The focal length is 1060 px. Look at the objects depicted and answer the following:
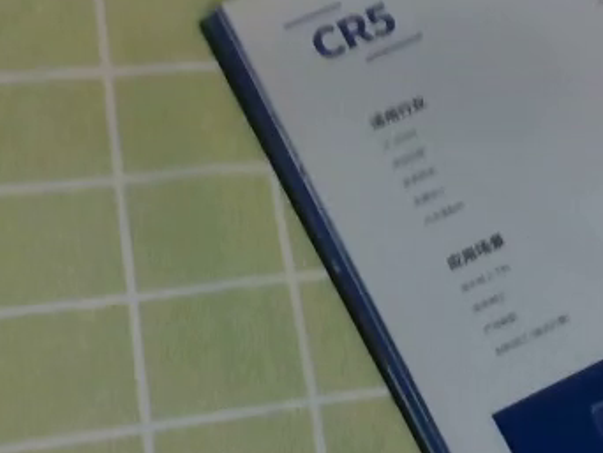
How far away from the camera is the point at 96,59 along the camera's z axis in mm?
340

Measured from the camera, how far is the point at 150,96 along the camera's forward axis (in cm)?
33.6

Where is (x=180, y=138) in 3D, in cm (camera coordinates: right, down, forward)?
(-3.7, -2.7, 33.1)

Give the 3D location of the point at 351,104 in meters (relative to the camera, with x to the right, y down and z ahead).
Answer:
(0.016, -0.038, 0.332)

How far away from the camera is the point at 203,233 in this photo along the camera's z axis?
31.9cm

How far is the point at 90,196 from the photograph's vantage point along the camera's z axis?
32.2 cm

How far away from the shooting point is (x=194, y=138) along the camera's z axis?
331 mm

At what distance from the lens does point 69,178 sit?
32.4cm

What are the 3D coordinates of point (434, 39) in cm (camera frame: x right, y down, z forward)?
(4.3, -6.0, 34.3)

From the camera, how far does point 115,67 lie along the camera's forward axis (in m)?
0.339

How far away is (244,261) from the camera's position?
0.317 meters

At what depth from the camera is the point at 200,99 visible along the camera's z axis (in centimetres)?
33.7
